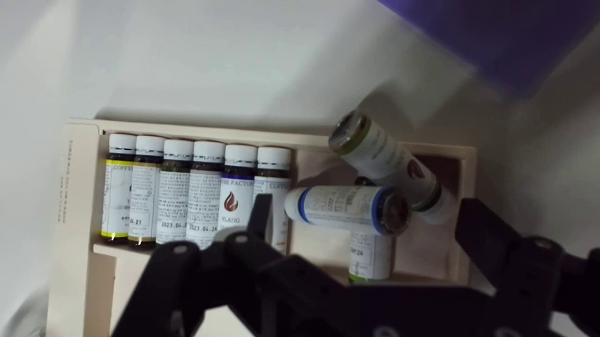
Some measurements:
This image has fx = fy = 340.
- how wide the bottle @ x=122, y=142 is? (in cm) Format: JSON
- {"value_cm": 1.8}
- Can you measure the pale wooden box @ x=96, y=269 to the bottle @ x=122, y=142? (in cm) Format: JSON
- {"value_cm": 9.6}
- How long is the bottle @ x=122, y=142 in reality? (in cm) Format: JSON
- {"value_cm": 7.8}
- How far into the scene is the bottle @ x=122, y=142, counting from the camera? (in cm) Format: JSON
- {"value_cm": 24.3}
